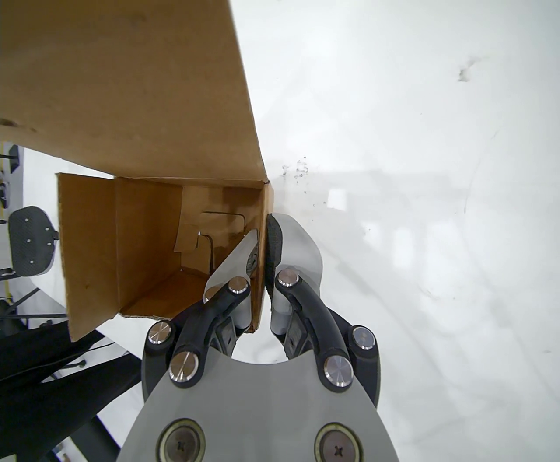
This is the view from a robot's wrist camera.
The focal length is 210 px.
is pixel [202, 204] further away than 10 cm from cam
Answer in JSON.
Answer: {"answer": true}
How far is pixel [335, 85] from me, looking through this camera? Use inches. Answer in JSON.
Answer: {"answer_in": 6.8}
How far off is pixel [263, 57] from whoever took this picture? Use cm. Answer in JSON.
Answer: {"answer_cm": 19.3}
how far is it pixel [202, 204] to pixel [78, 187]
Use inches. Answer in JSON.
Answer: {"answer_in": 4.0}
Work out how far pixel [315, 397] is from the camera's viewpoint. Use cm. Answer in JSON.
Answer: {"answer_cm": 5.1}
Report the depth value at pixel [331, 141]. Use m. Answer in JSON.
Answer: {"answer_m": 0.177}
